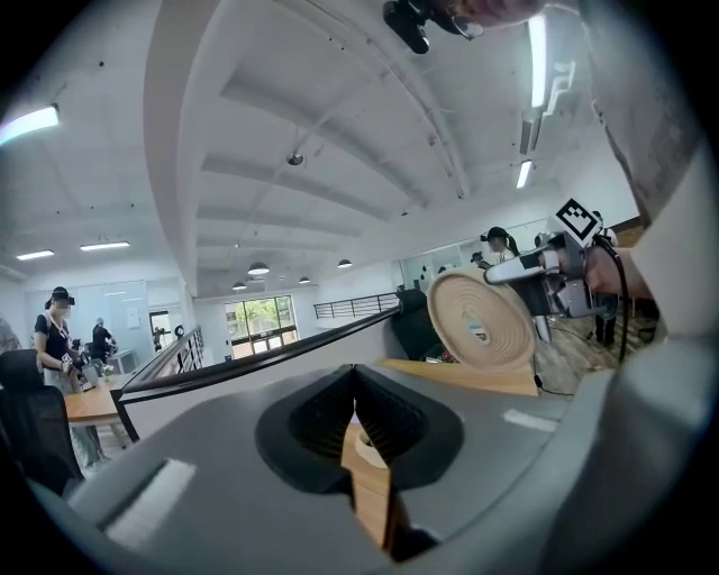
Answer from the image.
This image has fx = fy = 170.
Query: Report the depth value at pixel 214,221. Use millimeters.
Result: 3500
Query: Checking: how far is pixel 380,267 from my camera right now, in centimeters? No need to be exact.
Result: 673
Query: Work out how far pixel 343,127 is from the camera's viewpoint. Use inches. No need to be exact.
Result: 81
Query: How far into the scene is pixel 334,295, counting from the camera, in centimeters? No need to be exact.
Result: 749
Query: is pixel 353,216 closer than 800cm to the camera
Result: Yes
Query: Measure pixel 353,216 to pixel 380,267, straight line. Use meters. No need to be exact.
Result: 2.29
